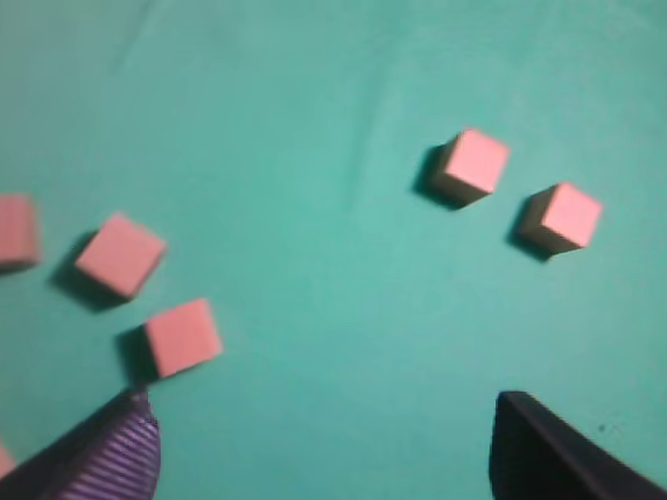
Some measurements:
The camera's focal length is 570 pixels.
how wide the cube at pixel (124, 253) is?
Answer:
3.2 cm.
